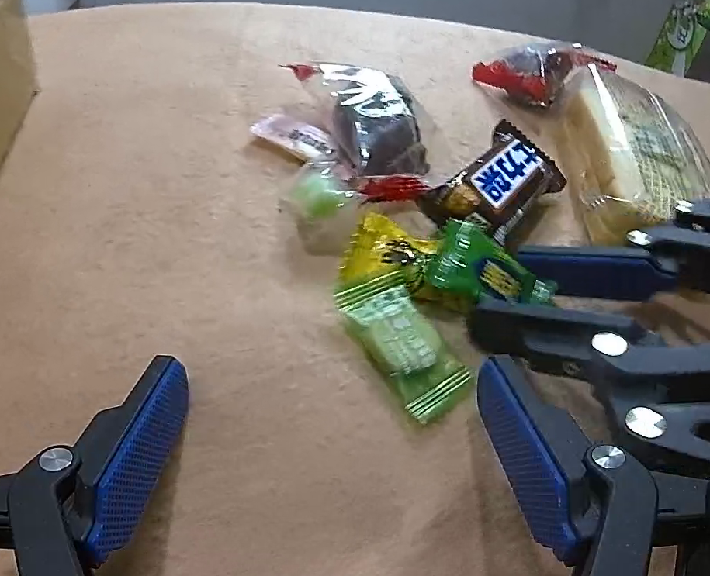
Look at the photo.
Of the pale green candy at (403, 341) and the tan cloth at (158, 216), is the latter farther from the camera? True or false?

True

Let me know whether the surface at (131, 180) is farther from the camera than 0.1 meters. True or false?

True

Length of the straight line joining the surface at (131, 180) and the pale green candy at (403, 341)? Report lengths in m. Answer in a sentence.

The real-world distance between the surface at (131, 180) and the pale green candy at (403, 341) is approximately 0.119 meters.

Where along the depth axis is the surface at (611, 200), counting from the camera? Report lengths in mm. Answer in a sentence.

Looking through the camera, the surface at (611, 200) is about 174 millimeters away.

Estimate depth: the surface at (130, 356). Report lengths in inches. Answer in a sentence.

The camera sees the surface at (130, 356) at a depth of 5.0 inches.

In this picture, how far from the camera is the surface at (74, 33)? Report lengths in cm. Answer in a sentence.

From the viewpoint of this photo, the surface at (74, 33) is 23.2 centimeters away.

